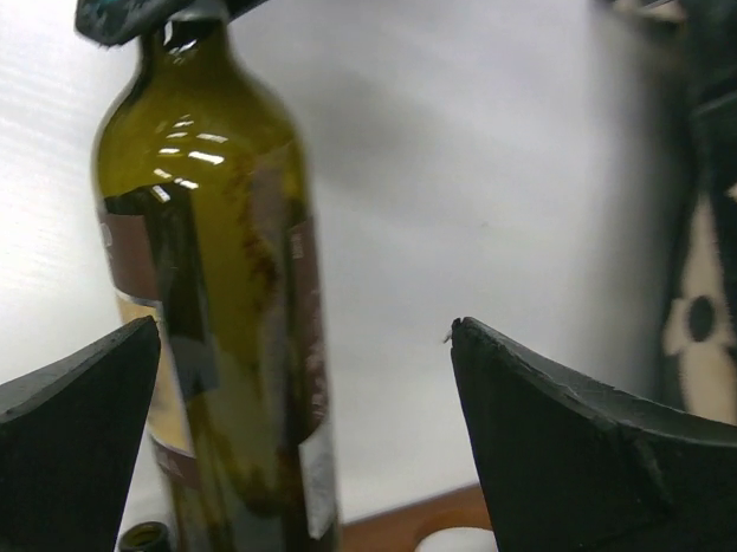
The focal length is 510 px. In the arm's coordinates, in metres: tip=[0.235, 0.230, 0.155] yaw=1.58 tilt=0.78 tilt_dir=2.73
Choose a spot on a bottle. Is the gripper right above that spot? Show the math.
Bottle: pixel (213, 292)
Spot straight below the gripper: (285, 313)
Gap right in the image ~ -0.023 m
Gap up in the image ~ 0.009 m
Image right, in the arm's axes = (cos(yaw), sin(yaw)) = (cos(1.58), sin(1.58)) = (-0.009, 1.000)
Image up, in the arm's axes = (-sin(yaw), cos(yaw)) = (-1.000, -0.009)
Move = gap right * image right + gap up * image up = -0.023 * (-0.009, 1.000) + 0.009 * (-1.000, -0.009) = (-0.009, -0.023) m
Target = tip + move = (0.235, 0.230) + (-0.009, -0.023) = (0.226, 0.207) m
Length of the move = sqrt((-0.009)**2 + (-0.023)**2) = 0.025 m
Lined up (within 0.02 m)? 0.025 >= 0.02, so no
